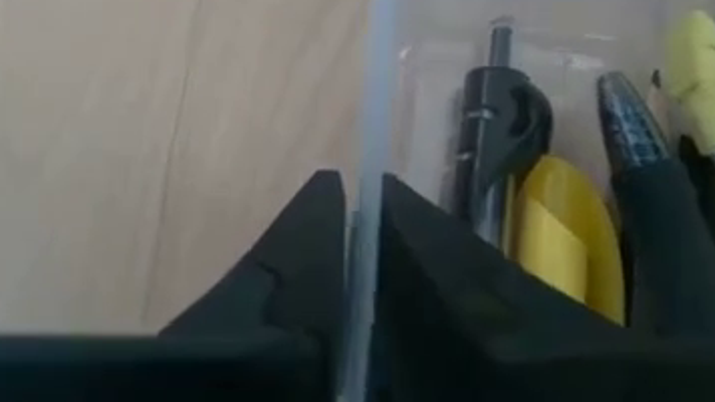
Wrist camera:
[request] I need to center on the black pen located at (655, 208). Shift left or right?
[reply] Hmm, right.
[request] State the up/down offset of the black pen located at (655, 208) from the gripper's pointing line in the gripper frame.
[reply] It's 0.6 cm up.
